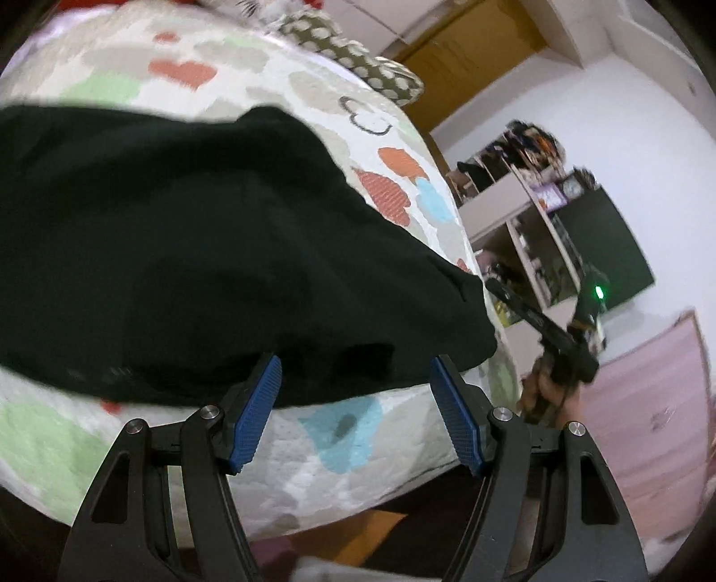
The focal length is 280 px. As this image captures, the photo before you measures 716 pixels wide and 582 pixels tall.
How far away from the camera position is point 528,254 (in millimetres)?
1316

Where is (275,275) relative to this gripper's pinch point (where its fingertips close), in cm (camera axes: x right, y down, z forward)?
(-4.5, -4.5, 2.3)

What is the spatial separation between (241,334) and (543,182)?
2.15 meters

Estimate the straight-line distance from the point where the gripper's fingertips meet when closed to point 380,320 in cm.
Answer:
7.5

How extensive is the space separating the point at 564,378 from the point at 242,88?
0.49 meters

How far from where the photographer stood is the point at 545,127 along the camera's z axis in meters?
1.71

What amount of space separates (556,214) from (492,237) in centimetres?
57.6

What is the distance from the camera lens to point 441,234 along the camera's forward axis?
385mm

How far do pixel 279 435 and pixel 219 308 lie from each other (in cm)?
7.6

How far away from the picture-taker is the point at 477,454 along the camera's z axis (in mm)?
63

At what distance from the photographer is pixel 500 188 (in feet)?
4.86

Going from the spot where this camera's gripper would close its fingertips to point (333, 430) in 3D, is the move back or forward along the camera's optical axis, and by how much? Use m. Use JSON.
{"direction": "forward", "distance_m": 0.024}

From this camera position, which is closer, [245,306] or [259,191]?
[245,306]

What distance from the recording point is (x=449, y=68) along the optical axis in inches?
79.55

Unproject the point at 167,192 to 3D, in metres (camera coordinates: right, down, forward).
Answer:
(-0.109, -0.058, 0.126)

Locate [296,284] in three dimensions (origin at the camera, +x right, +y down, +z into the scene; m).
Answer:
(-0.034, -0.005, 0.160)

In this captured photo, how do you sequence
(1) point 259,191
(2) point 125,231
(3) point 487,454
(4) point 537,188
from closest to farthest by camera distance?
(3) point 487,454, (2) point 125,231, (1) point 259,191, (4) point 537,188

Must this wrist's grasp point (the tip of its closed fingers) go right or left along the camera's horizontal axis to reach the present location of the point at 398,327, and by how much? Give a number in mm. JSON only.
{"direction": "right", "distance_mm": 35}

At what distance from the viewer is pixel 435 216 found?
396 millimetres

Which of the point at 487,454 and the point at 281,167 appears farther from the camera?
the point at 281,167

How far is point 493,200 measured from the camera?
4.958 ft

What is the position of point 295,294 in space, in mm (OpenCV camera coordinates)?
(-34, 1, 158)

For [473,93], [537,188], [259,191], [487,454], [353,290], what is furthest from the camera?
[473,93]

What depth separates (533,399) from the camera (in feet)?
0.82

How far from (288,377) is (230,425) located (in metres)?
0.08

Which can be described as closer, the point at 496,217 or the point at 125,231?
the point at 125,231

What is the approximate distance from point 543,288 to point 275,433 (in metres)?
1.52
